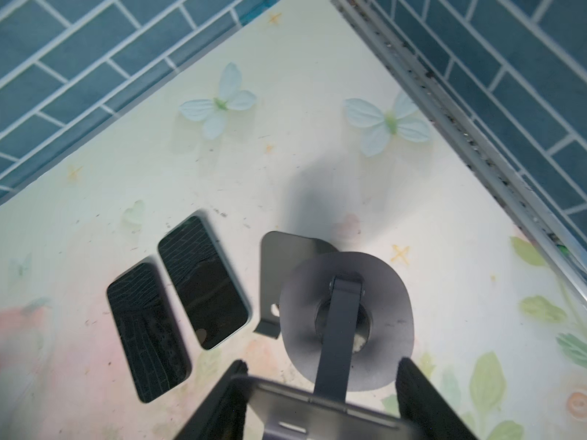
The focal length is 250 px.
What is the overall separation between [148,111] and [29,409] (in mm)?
411

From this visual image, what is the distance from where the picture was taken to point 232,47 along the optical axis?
401 mm

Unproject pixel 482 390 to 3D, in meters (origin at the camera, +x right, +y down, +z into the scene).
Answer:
(0.189, 0.159, 0.222)

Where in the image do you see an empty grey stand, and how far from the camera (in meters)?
(345, 320), 0.127 meters

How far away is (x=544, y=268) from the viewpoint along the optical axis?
22.9cm

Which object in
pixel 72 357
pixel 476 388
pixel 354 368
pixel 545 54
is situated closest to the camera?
pixel 354 368

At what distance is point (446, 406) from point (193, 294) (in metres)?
0.304

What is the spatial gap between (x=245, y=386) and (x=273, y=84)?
1.214ft

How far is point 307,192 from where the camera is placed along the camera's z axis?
31.7cm

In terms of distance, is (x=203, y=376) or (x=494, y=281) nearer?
(x=494, y=281)

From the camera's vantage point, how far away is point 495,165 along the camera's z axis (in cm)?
30.6

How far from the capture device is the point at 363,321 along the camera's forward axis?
0.146 metres

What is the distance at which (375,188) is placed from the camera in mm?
295

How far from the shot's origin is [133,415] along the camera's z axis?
314 mm

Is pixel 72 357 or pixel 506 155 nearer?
pixel 506 155

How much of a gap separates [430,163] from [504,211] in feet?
0.303

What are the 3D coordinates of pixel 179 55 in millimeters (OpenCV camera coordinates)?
(-179, -246, 431)

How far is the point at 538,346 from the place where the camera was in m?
0.217
